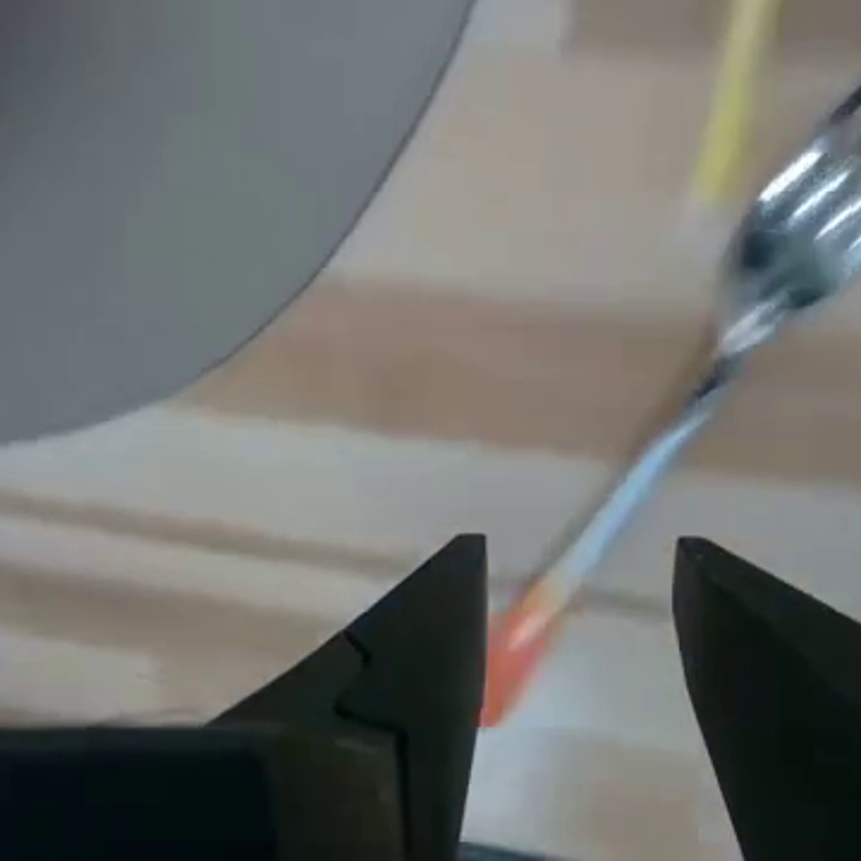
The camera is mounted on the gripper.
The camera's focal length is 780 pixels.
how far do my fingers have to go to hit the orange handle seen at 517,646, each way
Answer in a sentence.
Head 0.3 in to the left, 2.9 in down and 3.3 in forward.

